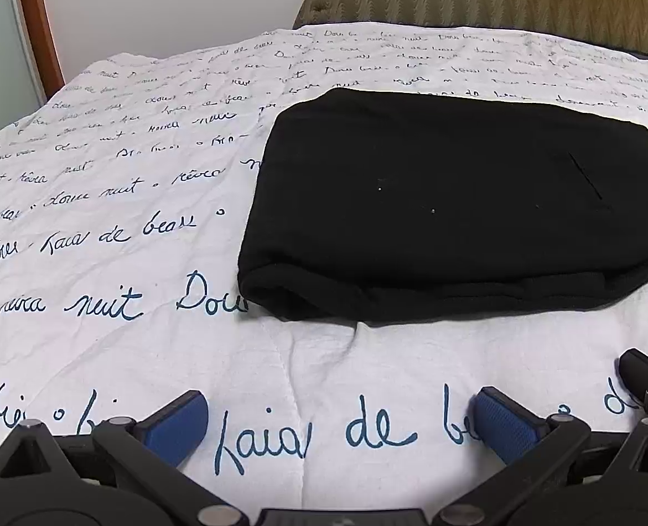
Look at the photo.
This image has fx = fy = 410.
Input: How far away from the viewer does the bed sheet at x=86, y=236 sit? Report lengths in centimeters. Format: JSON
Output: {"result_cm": 23.6}
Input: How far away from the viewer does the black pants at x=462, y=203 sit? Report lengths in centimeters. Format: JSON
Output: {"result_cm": 19.3}
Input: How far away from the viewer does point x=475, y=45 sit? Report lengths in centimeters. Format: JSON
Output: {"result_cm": 57.7}
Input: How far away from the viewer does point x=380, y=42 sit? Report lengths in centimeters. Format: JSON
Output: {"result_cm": 59.1}
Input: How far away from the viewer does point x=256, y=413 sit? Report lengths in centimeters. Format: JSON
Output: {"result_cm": 13.1}
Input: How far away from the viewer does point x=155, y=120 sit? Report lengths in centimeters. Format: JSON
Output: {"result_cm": 40.4}
